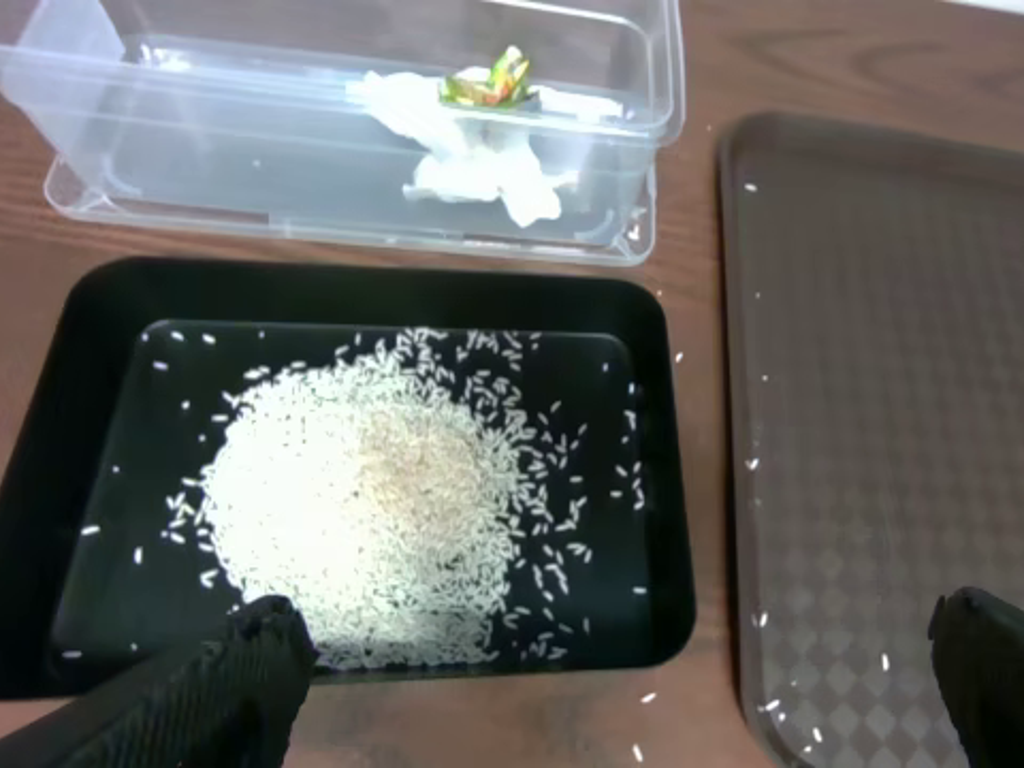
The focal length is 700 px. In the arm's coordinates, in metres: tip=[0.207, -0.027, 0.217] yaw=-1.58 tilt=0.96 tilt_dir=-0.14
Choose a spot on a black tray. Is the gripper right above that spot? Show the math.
Black tray: at (58, 596)
Going straight down, the gripper lands at: (514, 712)
Error right in the picture: about -0.189 m
Error up in the picture: about 0.040 m
Picture right, in the arm's axes = (cos(yaw), sin(yaw)) = (cos(-1.58), sin(-1.58)) = (-0.009, -1.000)
Picture up, in the arm's axes = (-sin(yaw), cos(yaw)) = (1.000, -0.009)
Move = error right * picture right + error up * picture up = -0.189 * (-0.009, -1.000) + 0.040 * (1.000, -0.009) = (0.042, 0.189) m
Target = tip + move = (0.207, -0.027) + (0.042, 0.189) = (0.249, 0.162) m
Length of the move = sqrt(0.042^2 + 0.189^2) = 0.194 m
Lined up (within 0.02 m)? 0.194 >= 0.02, so no
